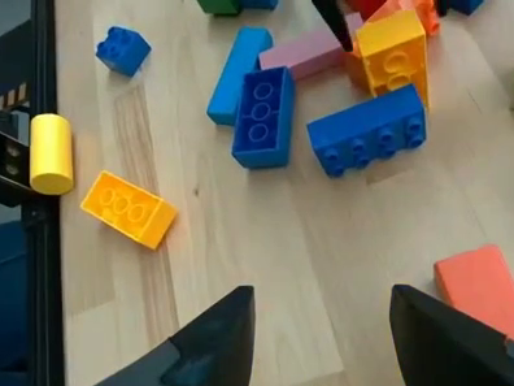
End to end, the yellow block located at (52, 176) spans about 6.5 centimetres.
Between the yellow block located at (52, 176) and the orange block located at (474, 278), the one that lies farther from the camera is the yellow block.
